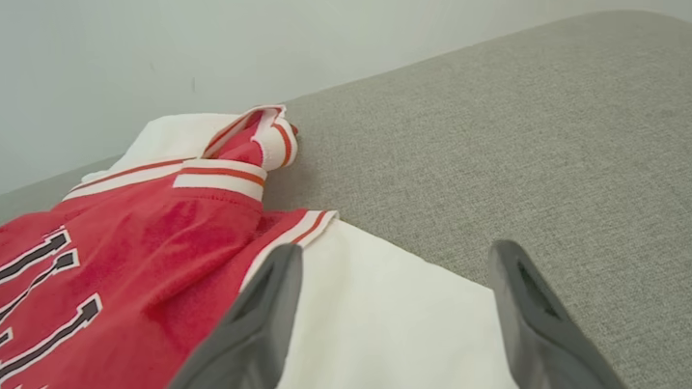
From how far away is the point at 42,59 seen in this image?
0.598 metres

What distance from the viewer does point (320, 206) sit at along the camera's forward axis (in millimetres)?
266

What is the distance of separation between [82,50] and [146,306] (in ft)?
1.665

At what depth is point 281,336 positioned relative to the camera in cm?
9.4

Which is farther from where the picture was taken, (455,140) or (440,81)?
(440,81)

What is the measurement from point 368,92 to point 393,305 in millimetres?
254

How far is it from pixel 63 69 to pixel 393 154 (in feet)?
1.595

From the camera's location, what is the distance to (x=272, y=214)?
0.806 feet

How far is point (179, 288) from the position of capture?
0.631ft

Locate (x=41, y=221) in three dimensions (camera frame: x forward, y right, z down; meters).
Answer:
(0.297, -0.175, 0.017)

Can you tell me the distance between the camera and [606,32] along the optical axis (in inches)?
15.09

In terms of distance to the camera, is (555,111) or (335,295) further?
(555,111)

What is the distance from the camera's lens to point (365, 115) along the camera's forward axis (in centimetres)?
35.7

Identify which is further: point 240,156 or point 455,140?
point 455,140

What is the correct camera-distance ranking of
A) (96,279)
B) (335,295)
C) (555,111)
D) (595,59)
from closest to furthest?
1. (335,295)
2. (96,279)
3. (555,111)
4. (595,59)

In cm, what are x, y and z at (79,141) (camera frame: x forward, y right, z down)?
(64.5, -32.9, -6.4)

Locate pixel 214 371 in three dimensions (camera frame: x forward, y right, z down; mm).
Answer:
(76, -21, 28)

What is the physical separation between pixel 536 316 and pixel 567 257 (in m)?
0.120

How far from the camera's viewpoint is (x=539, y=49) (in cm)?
38.2

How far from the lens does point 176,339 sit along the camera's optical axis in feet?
0.605

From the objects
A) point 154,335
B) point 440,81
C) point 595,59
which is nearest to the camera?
point 154,335

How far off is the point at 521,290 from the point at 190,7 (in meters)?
0.576

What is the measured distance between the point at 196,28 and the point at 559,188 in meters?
0.493
